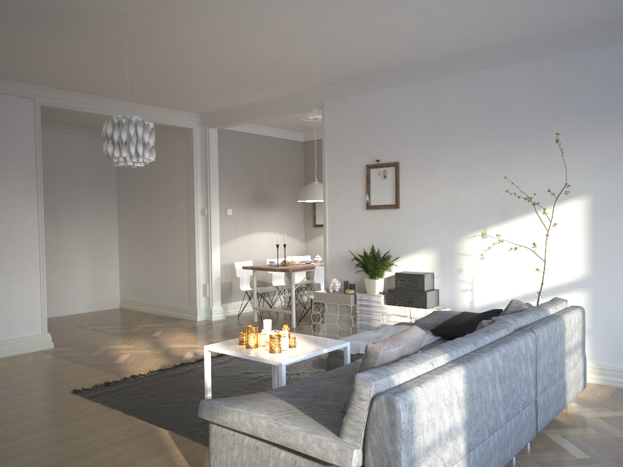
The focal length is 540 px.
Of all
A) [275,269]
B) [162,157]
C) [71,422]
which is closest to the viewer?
[71,422]

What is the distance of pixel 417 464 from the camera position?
199 cm

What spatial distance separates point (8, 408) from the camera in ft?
12.8

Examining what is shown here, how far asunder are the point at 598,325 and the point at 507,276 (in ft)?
2.65

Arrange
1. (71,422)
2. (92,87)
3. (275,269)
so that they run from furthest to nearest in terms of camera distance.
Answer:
(275,269)
(92,87)
(71,422)

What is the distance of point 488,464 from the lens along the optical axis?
250 centimetres

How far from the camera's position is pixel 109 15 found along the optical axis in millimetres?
3779

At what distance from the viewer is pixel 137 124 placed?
3.72 metres

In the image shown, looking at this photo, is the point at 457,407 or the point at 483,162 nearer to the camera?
the point at 457,407

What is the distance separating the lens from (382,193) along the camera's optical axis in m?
5.54

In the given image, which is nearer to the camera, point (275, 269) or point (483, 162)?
point (483, 162)

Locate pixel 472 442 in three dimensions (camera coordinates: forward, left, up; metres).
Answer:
(2.36, -0.70, -0.88)

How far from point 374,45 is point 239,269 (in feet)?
12.9

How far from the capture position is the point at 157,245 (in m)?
7.91

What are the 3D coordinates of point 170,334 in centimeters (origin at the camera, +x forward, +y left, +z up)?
(648, 169, -111)

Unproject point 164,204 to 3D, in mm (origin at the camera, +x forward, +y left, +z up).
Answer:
(7768, 2116, 548)

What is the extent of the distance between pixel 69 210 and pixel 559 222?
666 centimetres

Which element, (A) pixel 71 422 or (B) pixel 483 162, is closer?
(A) pixel 71 422

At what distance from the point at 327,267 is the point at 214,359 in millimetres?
1618

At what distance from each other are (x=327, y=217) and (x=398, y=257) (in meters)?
1.00

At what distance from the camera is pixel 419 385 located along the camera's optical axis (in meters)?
2.05

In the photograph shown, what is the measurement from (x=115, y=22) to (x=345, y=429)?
3.35 m

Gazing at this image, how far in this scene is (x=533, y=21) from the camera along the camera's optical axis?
401 cm
